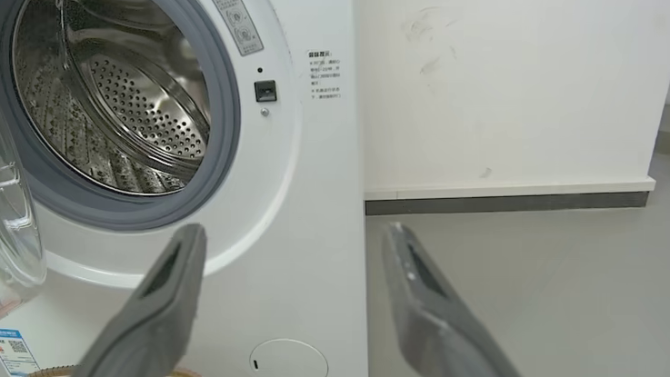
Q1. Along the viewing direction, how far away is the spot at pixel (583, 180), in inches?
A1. 44.7 inches.

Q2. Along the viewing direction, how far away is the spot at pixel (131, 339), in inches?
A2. 2.9 inches.

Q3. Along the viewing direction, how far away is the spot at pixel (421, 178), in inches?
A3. 45.6 inches.

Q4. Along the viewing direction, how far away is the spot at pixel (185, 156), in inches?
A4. 35.3 inches.

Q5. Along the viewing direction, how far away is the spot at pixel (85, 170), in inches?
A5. 25.3 inches.

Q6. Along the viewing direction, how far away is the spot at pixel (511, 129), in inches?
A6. 42.9 inches.

